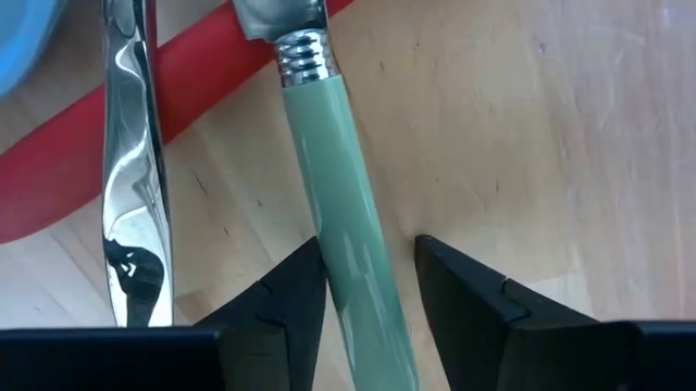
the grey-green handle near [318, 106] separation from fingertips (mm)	53
